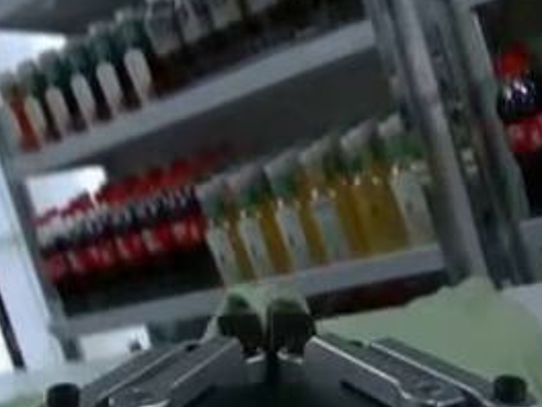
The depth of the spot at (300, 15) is 113 cm.
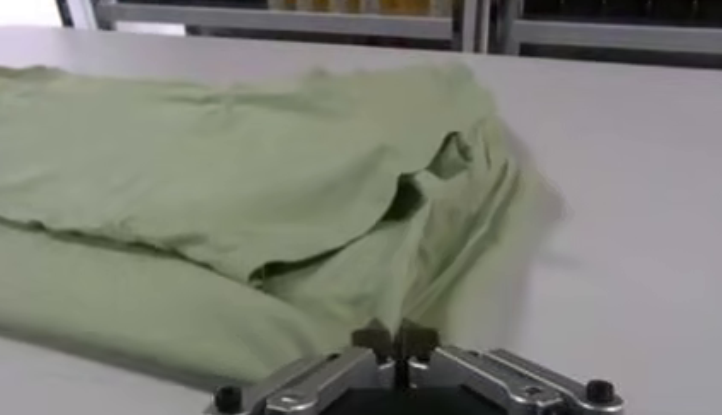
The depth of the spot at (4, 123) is 52 cm.
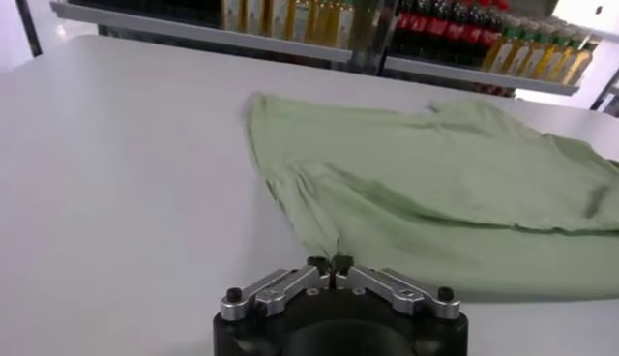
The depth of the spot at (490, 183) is 40 cm.
